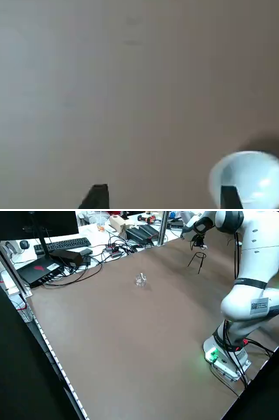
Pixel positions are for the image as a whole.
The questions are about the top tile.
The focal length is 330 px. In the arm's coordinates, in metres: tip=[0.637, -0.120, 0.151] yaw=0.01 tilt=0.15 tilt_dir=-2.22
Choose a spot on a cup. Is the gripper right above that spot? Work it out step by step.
Cup: at (252, 185)
Where the gripper would land: (189, 107)
Offset right in the image ≈ 0.058 m
Offset up in the image ≈ -0.073 m
Image right, in the arm's axes = (cos(yaw), sin(yaw)) = (cos(0.01), sin(0.01)) = (1.000, 0.010)
Image up, in the arm's axes = (-sin(yaw), cos(yaw)) = (-0.010, 1.000)
Move = offset right × image right + offset up × image up = 0.058 × (1.000, 0.010) + (-0.073) × (-0.010, 1.000) = (0.059, -0.072) m
Target = tip + move = (0.637, -0.120) + (0.059, -0.072) = (0.696, -0.192) m
Length of the move = √(0.059² + (-0.072)²) = 0.093 m
Lined up (within 0.02 m)? 0.093 ≥ 0.02, so no
